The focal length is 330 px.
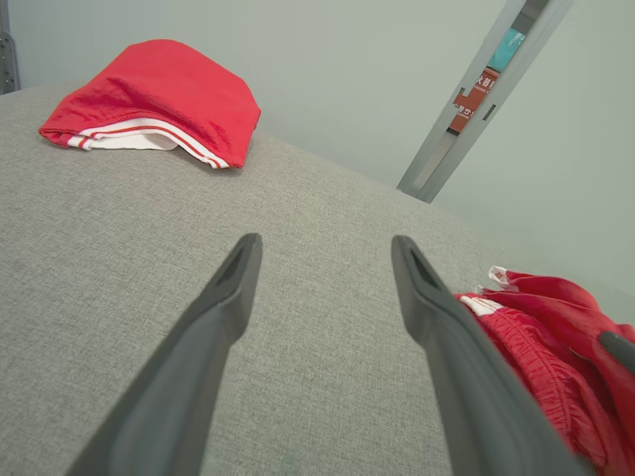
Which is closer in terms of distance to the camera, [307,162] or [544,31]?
[307,162]

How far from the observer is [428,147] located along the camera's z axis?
720 millimetres

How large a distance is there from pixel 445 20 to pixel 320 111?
29.0cm

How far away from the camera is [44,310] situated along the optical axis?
0.18 metres

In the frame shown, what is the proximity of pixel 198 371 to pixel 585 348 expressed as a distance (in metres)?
0.25

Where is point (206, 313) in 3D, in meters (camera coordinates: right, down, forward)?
(-0.026, 0.017, 0.075)

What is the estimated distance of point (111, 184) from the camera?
0.867 ft

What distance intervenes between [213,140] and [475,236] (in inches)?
14.17

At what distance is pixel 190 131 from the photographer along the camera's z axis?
319 millimetres

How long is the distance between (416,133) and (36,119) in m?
0.65

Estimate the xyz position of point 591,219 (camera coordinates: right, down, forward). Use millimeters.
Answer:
(666, -46, 768)

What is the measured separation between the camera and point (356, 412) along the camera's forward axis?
0.663ft

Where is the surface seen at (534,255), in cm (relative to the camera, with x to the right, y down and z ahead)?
(32.4, 2.6, 47.9)

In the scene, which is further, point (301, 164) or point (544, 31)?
point (544, 31)

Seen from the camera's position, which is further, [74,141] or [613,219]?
[613,219]

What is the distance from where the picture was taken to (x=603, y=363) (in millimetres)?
196

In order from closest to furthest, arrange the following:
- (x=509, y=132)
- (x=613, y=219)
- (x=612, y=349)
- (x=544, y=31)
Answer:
(x=612, y=349) < (x=544, y=31) < (x=509, y=132) < (x=613, y=219)

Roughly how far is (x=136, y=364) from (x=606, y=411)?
0.29 metres

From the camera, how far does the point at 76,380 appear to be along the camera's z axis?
0.543 feet

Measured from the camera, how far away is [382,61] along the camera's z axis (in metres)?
0.63

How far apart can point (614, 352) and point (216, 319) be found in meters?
0.24

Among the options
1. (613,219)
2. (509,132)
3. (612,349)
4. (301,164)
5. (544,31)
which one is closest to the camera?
(612,349)

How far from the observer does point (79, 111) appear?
0.29 metres
